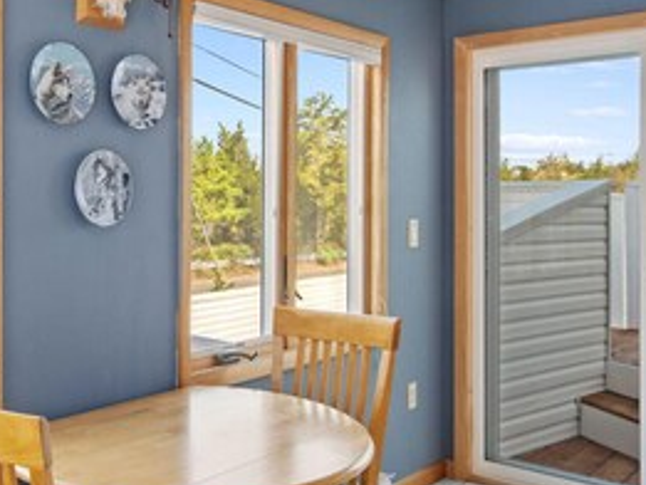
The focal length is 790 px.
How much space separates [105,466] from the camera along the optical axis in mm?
1728

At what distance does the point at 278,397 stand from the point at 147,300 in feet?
1.70

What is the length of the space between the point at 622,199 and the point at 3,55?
2.80 m

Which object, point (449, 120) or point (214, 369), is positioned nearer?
point (214, 369)

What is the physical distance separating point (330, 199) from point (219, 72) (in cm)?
86

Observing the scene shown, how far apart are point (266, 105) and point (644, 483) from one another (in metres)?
2.28

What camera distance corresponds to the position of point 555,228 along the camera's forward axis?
403 cm

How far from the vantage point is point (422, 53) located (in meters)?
3.98

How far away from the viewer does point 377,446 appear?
2257 mm

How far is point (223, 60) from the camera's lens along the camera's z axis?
2.92 meters

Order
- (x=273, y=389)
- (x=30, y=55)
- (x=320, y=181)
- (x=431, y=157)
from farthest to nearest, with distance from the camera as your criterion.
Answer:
(x=431, y=157), (x=320, y=181), (x=273, y=389), (x=30, y=55)

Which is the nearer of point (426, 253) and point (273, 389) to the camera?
point (273, 389)

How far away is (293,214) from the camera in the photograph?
10.6 ft

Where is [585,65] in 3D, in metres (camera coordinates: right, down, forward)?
(1.12, -0.78, 3.87)

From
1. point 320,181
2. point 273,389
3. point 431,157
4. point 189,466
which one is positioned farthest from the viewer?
point 431,157

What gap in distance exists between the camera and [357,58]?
11.5ft

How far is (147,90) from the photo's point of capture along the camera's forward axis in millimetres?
2447

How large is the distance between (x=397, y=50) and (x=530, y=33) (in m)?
0.59

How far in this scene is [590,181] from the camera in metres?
3.91

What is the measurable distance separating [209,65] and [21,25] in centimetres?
85

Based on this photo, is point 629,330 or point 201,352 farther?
point 629,330

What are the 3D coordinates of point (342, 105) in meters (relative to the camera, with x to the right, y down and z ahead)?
(0.06, -0.60, 3.61)

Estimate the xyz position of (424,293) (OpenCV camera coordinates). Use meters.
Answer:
(0.46, 0.25, 3.97)
